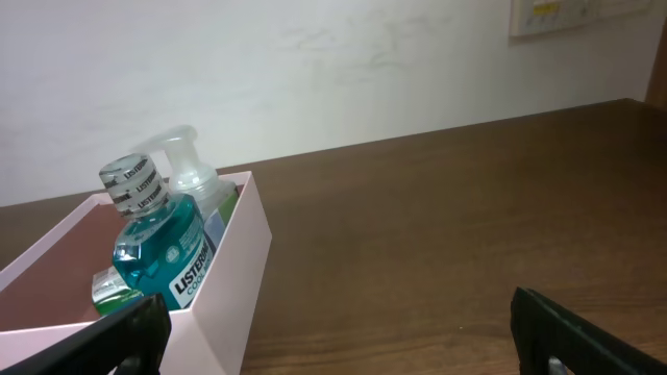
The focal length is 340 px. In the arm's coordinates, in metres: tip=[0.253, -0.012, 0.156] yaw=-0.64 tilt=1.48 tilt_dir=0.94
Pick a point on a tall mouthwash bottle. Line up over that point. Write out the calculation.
Tall mouthwash bottle: at (163, 254)
Going straight down, the gripper lands: below the picture
Error right in the picture ≈ -0.121 m
Error up in the picture ≈ 0.103 m
Picture right, in the arm's axes = (cos(yaw), sin(yaw)) = (cos(-0.64), sin(-0.64)) = (0.802, -0.597)
Picture up, in the arm's axes = (-sin(yaw), cos(yaw)) = (0.597, 0.802)
Move = error right * picture right + error up * picture up = -0.121 * (0.802, -0.597) + 0.103 * (0.597, 0.802) = (-0.036, 0.155) m
New position = tip + move = (0.253, -0.012) + (-0.036, 0.155) = (0.217, 0.143) m
Length of the move = sqrt((-0.036)^2 + 0.155^2) = 0.159 m
Lined up before the move (within 0.02 m)? 0.159 >= 0.02, so no
